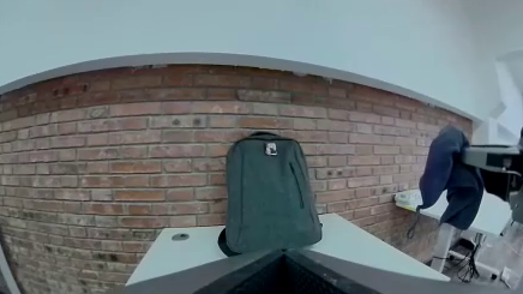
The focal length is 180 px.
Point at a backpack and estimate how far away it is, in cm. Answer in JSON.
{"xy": [271, 209], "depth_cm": 50.5}
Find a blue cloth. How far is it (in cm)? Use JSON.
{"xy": [445, 165], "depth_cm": 20.5}
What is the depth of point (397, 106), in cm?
95.4
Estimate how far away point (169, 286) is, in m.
0.062
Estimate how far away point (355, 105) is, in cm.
86.7
